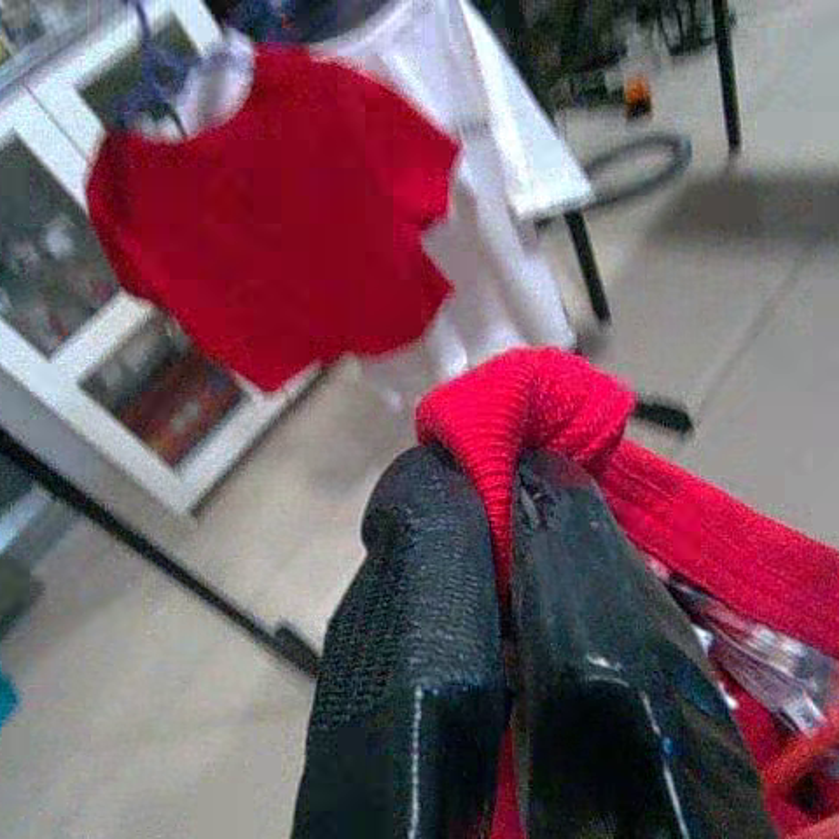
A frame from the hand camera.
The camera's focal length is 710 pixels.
In order to be centred horizontally, the red shirt at column 256, row 270 would have to be shifted to the right.
The side of the image the white cloth at column 423, row 44 must move toward to reach the red shirt at column 256, row 270 is the left.
Vertical direction in the photo, the red shirt at column 256, row 270 to the white cloth at column 423, row 44: up.
